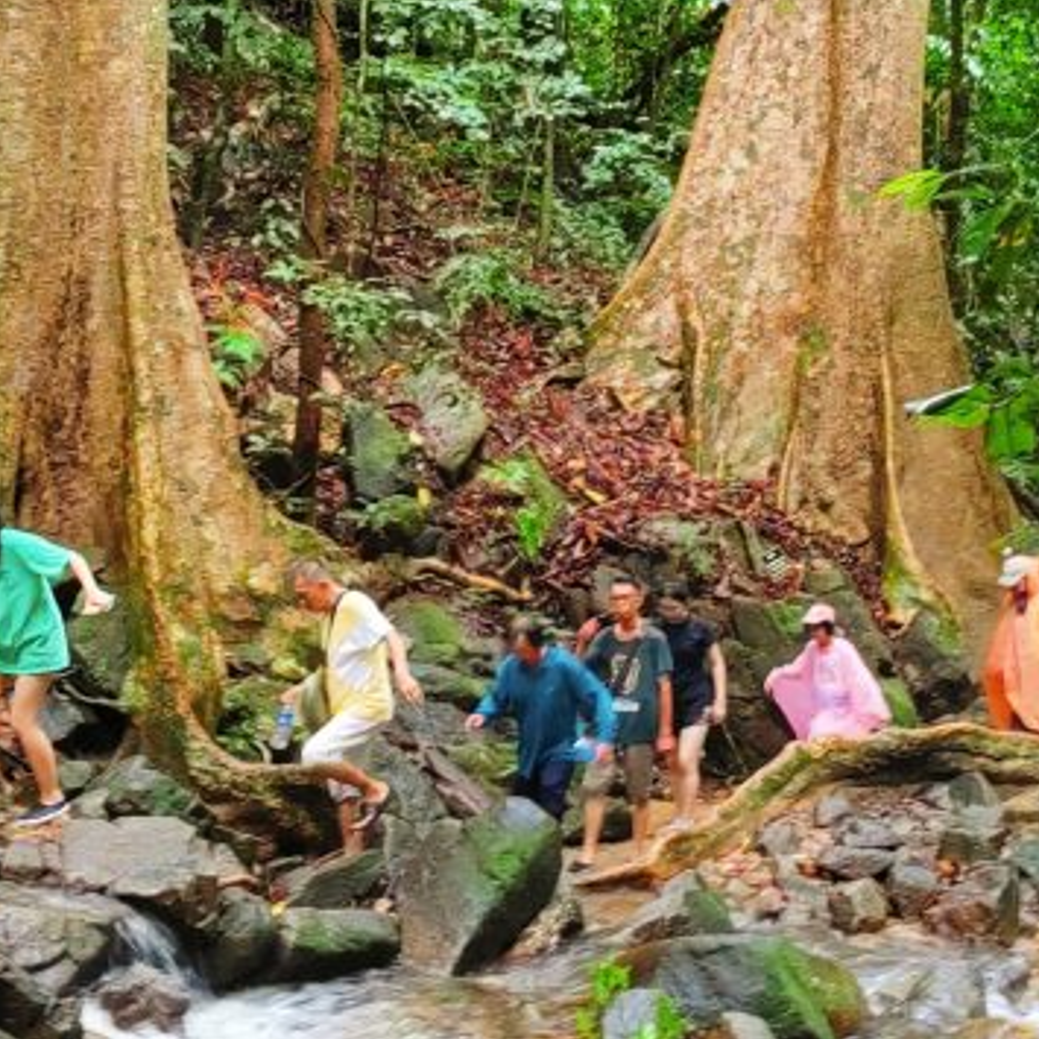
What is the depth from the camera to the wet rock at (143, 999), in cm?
627.7
